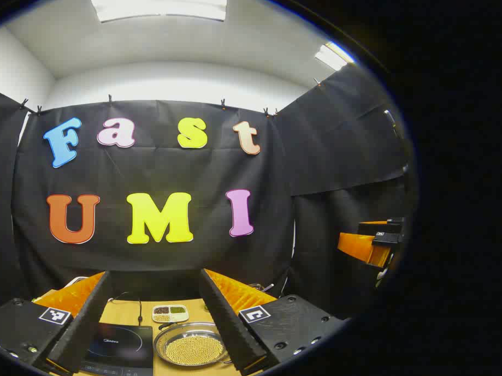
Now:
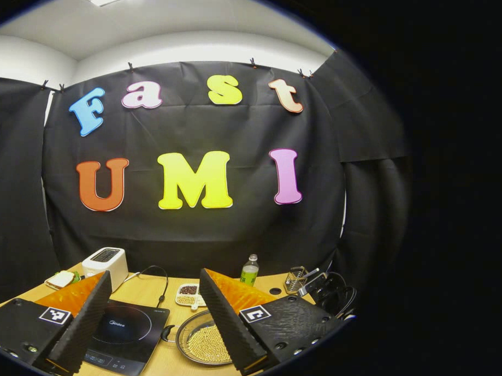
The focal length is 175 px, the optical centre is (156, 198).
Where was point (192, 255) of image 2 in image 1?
[158, 282]
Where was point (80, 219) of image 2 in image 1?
[50, 250]
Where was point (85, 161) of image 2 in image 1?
[56, 194]
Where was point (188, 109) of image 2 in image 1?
[157, 152]
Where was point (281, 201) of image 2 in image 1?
[235, 234]
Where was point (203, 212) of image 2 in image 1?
[167, 245]
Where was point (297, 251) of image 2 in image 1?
[253, 273]
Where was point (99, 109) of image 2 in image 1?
[74, 141]
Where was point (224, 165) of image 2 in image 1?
[186, 205]
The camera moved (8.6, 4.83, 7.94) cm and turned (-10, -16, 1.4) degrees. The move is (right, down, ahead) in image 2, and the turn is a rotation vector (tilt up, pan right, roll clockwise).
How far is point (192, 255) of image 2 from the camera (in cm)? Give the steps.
Match in image 1: (158, 282)
Lens distortion: too large to triangulate
Estimated depth ≈ 75.4 cm
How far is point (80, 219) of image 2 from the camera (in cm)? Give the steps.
Match in image 1: (50, 250)
Lens distortion: too large to triangulate
Estimated depth ≈ 87.7 cm
